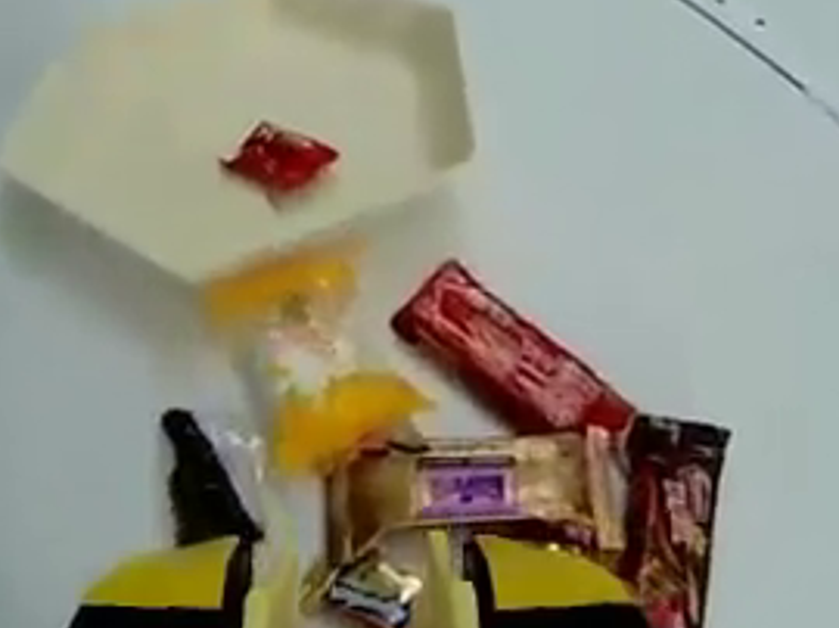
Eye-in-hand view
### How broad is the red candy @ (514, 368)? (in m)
0.030 m.

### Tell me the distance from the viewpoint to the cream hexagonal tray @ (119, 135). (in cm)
29.5 cm.

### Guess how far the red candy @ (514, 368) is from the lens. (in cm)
20.6 cm.

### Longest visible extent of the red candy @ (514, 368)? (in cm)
7.2 cm.

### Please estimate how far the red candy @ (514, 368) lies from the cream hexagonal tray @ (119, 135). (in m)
0.209 m.

